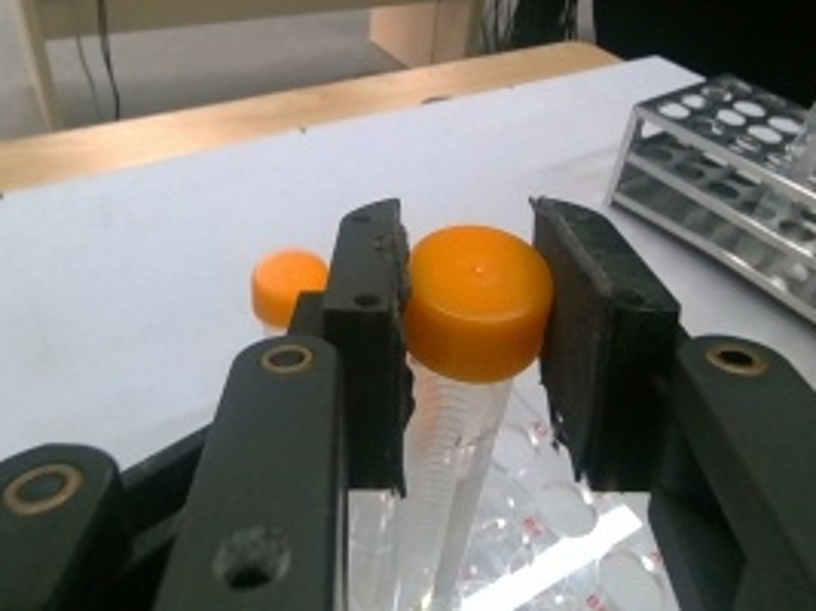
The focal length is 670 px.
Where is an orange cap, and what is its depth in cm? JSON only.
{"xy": [478, 303], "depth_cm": 8.9}
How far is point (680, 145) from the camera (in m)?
0.424
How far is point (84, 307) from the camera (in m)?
0.325
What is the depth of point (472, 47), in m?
1.924
